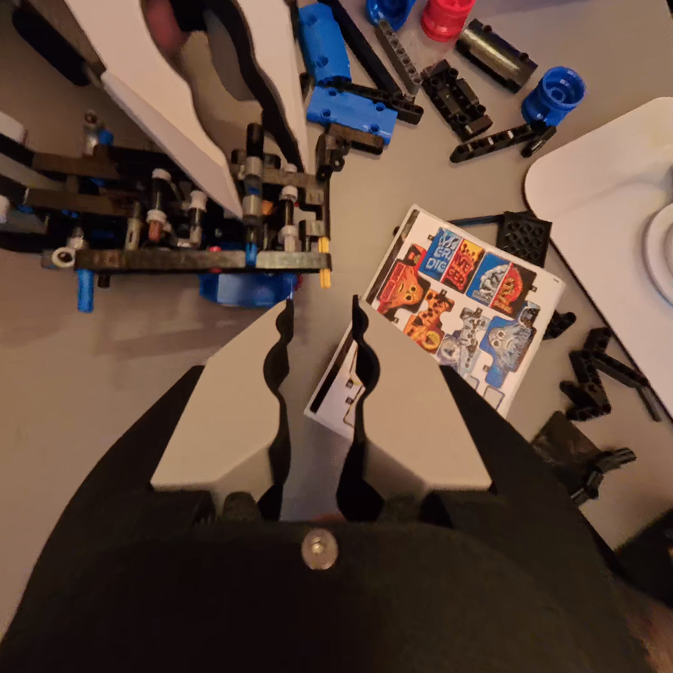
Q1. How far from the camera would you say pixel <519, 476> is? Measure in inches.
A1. 3 in

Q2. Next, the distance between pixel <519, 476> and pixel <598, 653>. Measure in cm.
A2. 3 cm

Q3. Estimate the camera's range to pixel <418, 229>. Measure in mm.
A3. 195 mm

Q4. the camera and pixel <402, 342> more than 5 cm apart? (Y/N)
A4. Y

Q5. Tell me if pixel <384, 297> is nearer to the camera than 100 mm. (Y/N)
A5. N

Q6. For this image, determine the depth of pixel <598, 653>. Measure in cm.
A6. 4 cm

